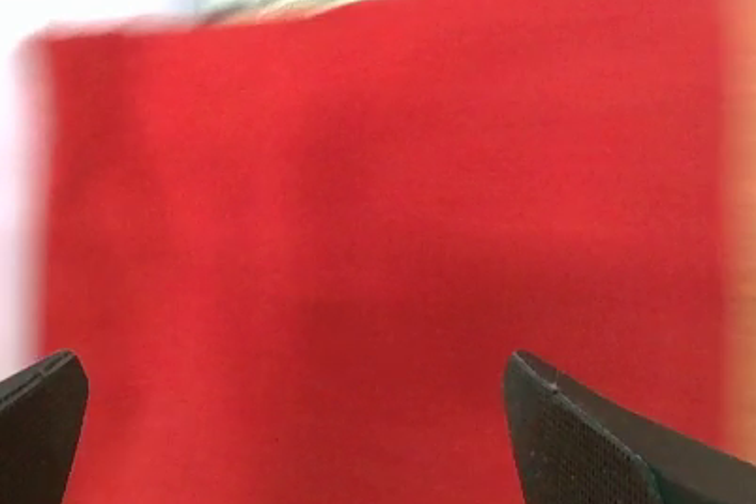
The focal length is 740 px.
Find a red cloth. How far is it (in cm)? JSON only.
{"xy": [318, 219], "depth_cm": 24.7}
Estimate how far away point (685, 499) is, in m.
0.077
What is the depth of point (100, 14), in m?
0.316
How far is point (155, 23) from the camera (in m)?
0.296
